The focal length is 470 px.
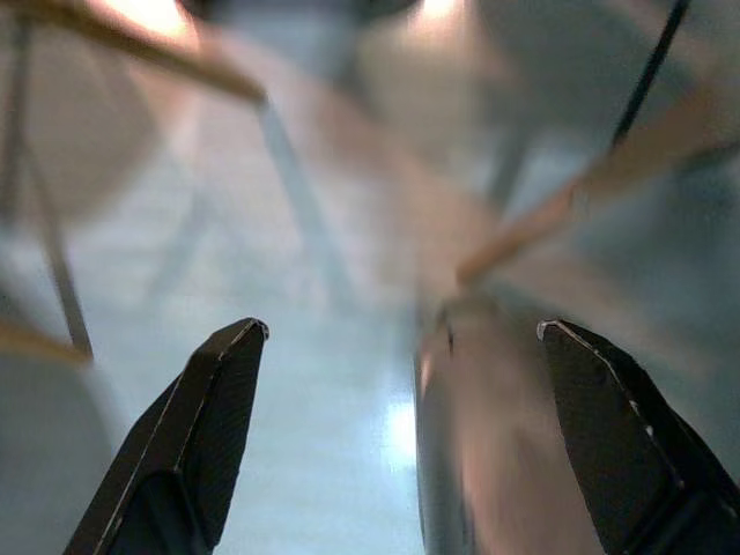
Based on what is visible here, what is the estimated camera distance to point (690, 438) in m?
0.07

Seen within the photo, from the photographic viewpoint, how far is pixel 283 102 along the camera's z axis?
508 mm

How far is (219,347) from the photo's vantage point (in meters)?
0.09

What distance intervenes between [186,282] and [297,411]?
0.19 metres

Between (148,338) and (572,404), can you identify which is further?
(148,338)

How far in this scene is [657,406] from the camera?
7.6 centimetres

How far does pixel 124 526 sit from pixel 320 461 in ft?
1.54

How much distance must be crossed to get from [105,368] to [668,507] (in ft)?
2.00

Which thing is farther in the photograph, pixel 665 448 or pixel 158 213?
pixel 158 213

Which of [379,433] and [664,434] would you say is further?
[379,433]

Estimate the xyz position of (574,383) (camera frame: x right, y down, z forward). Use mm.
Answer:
(41, 22, 97)

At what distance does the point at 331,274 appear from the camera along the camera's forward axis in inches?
19.54

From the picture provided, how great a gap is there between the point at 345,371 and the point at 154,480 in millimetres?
433

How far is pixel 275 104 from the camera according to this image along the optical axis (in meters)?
0.51

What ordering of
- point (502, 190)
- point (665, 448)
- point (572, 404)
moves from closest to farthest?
point (665, 448), point (572, 404), point (502, 190)

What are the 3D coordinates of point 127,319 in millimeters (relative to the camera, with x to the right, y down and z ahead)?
(-285, 50, 545)

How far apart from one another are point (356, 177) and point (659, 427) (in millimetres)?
444

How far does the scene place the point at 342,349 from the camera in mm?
492

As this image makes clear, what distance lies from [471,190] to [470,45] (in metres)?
0.15

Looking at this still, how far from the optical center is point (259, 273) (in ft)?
1.69

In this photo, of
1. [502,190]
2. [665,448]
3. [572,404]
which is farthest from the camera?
[502,190]

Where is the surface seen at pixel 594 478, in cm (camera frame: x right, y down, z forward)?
(4.0, 3.7, 8.6)

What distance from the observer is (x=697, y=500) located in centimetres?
6.4
